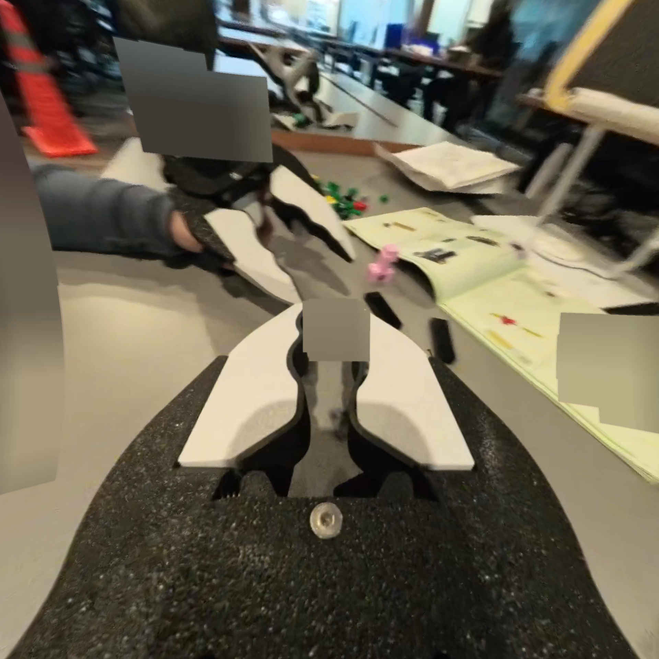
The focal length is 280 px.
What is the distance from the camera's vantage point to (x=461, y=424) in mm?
71

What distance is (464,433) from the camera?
0.069m

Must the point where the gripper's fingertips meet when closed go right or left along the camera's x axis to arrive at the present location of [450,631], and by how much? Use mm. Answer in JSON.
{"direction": "right", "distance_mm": 17}

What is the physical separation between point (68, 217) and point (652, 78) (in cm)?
60.2

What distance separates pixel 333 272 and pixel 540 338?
0.220 metres

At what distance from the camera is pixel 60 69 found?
2.723 meters

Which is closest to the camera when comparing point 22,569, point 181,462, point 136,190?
point 181,462

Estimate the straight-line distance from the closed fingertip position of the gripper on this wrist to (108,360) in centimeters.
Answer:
17.0

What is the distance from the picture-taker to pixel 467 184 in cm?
49.9

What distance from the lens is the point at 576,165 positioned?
391mm

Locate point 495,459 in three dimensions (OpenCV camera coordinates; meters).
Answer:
(0.038, 0.030, 0.063)

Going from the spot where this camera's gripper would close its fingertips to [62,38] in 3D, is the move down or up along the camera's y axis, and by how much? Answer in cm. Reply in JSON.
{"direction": "up", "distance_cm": 265.5}

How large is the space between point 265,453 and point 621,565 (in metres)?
0.228

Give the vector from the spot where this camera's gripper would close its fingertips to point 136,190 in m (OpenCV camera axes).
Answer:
(-0.173, -0.114, 0.104)

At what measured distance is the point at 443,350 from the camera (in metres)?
0.240

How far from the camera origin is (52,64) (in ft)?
8.449

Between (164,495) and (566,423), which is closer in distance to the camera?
(164,495)

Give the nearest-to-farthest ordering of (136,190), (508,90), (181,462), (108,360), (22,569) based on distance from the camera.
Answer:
(181,462), (22,569), (108,360), (136,190), (508,90)

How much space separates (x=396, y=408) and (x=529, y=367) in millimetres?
234

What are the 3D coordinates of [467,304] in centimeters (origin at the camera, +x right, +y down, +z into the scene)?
(14.9, -2.7, 29.7)

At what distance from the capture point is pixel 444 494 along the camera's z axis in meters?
0.057

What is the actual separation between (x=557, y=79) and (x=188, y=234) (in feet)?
1.695

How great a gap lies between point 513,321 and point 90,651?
13.35 inches

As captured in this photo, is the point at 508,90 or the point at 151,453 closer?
the point at 151,453

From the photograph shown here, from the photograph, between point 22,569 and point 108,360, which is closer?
point 22,569

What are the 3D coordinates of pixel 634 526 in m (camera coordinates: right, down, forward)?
(0.189, 0.122, 0.171)

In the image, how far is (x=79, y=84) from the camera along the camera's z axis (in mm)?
2977
